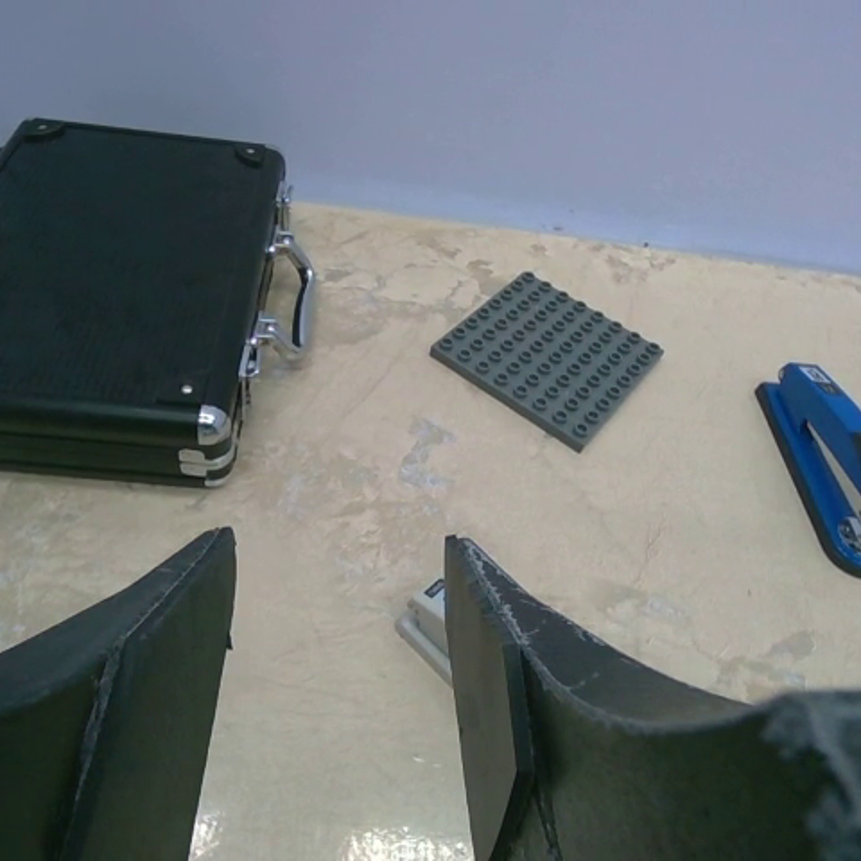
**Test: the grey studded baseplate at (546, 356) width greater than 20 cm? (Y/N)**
N

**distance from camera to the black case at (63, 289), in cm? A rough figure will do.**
42 cm

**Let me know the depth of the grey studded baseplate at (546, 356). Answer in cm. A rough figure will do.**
51 cm

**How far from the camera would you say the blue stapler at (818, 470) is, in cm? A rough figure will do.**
46 cm

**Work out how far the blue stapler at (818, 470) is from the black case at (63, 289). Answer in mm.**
494 mm

